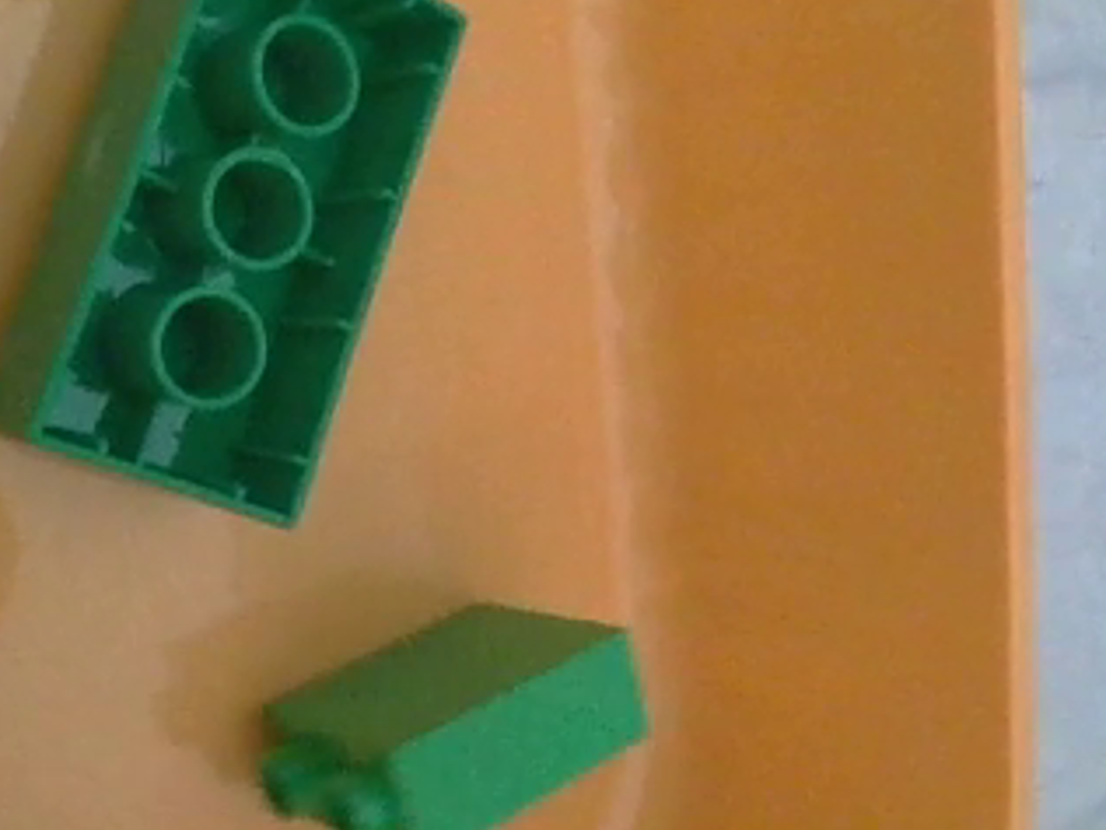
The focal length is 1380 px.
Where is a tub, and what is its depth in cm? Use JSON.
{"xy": [873, 316], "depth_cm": 18.9}
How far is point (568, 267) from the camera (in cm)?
20.9
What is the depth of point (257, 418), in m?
0.16
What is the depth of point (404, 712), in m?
0.17
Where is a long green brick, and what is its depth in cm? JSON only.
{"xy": [225, 197], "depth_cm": 15.3}
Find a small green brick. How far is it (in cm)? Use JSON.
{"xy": [460, 726], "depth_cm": 16.0}
